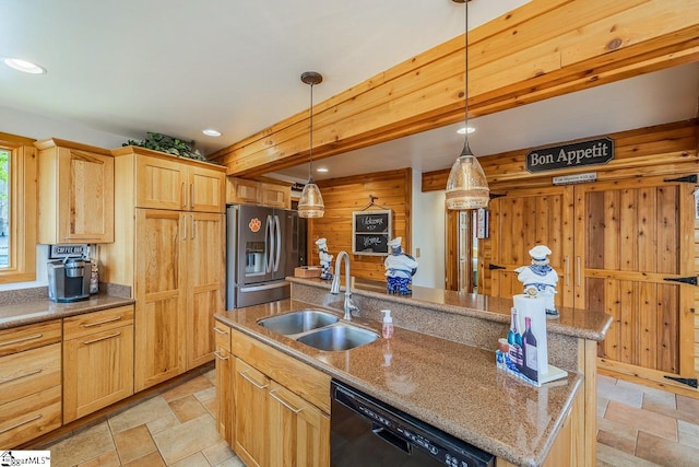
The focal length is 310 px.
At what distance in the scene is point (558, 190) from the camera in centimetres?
342

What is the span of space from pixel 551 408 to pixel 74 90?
3.13 meters

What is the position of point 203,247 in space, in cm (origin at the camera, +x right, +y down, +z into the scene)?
(-147, 14, 313)

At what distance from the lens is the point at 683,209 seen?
280cm

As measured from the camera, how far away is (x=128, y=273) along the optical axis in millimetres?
2627

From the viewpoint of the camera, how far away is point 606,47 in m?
1.12

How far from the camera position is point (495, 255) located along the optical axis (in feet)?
12.8

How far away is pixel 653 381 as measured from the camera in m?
2.95

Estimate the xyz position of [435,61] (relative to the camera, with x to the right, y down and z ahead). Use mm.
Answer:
(441, -882, 1594)

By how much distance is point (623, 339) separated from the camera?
313 cm

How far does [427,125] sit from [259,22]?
999mm

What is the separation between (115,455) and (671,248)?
15.7 ft

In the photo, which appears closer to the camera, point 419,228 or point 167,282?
point 167,282

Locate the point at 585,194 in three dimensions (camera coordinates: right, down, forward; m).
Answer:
(2.49, -0.41, 3.27)

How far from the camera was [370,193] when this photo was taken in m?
4.66

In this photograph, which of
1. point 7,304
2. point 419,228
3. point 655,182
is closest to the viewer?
point 7,304

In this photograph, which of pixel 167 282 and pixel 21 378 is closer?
pixel 21 378

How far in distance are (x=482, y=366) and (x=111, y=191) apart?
3119mm

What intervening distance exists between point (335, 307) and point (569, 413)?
1.47m

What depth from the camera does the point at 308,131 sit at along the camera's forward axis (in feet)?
7.73

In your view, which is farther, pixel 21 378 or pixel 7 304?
pixel 7 304

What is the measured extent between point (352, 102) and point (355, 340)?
4.97ft

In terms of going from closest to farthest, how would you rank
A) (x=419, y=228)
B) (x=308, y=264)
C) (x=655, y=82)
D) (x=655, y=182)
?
1. (x=655, y=82)
2. (x=655, y=182)
3. (x=419, y=228)
4. (x=308, y=264)
